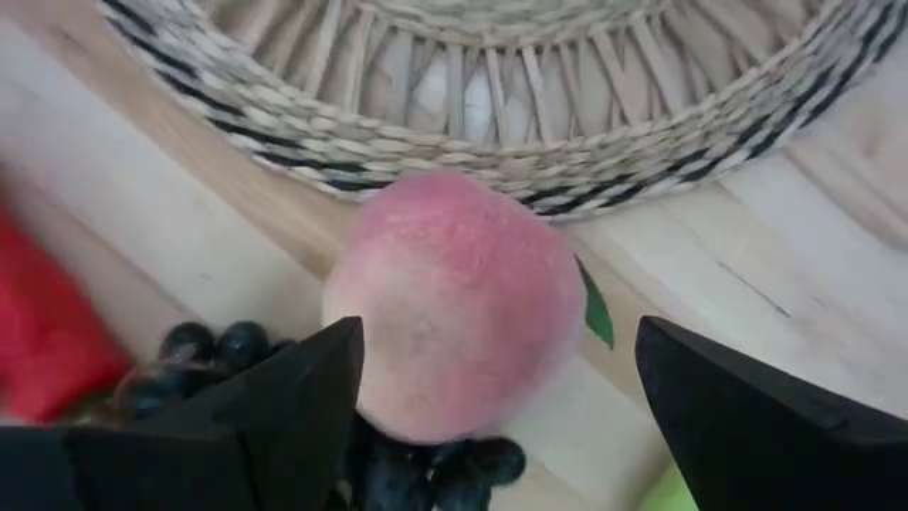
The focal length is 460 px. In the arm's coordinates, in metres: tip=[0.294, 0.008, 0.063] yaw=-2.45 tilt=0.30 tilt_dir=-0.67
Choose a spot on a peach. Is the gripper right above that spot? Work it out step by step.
Peach: at (454, 307)
Spot straight below the gripper: (500, 322)
Gap right in the picture ≈ -0.012 m
Gap up in the picture ≈ 0.004 m
Picture right, in the arm's axes = (cos(yaw), sin(yaw)) = (cos(-2.45), sin(-2.45)) = (-0.770, -0.638)
Picture up, in the arm's axes = (-sin(yaw), cos(yaw)) = (0.638, -0.770)
Move = gap right × picture right + gap up × picture up = -0.012 × (-0.770, -0.638) + 0.004 × (0.638, -0.770) = (0.012, 0.005) m
Target = tip + move = (0.294, 0.008) + (0.012, 0.005) = (0.306, 0.013) m
Distance to move = √(0.012² + 0.005²) = 0.013 m
Lined up (within 0.02 m)? 0.013 < 0.02, so yes
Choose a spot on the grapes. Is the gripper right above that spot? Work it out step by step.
Grapes: at (246, 342)
Spot straight below the gripper: (500, 322)
Gap right in the picture ≈ -0.087 m
Gap up in the picture ≈ -0.015 m
Picture right, in the arm's axes = (cos(yaw), sin(yaw)) = (cos(-2.45), sin(-2.45)) = (-0.770, -0.638)
Picture up, in the arm's axes = (-sin(yaw), cos(yaw)) = (0.638, -0.770)
Move = gap right × picture right + gap up × picture up = -0.087 × (-0.770, -0.638) + (-0.015) × (0.638, -0.770) = (0.057, 0.067) m
Target = tip + move = (0.294, 0.008) + (0.057, 0.067) = (0.351, 0.075) m
Distance to move = √(0.057² + 0.067²) = 0.088 m
Lined up (within 0.02 m)? 0.088 ≥ 0.02, so no
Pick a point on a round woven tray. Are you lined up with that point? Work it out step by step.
Round woven tray: at (569, 85)
Spot straight below the gripper: (500, 322)
Gap right in the picture ≈ 0.025 m
Gap up in the picture ≈ 0.076 m
Picture right, in the arm's axes = (cos(yaw), sin(yaw)) = (cos(-2.45), sin(-2.45)) = (-0.770, -0.638)
Picture up, in the arm's axes = (-sin(yaw), cos(yaw)) = (0.638, -0.770)
Move = gap right × picture right + gap up × picture up = 0.025 × (-0.770, -0.638) + 0.076 × (0.638, -0.770) = (0.029, -0.074) m
Target = tip + move = (0.294, 0.008) + (0.029, -0.074) = (0.323, -0.066) m
Distance to move = √(0.029² + (-0.074)²) = 0.079 m
Lined up (within 0.02 m)? 0.079 ≥ 0.02, so no
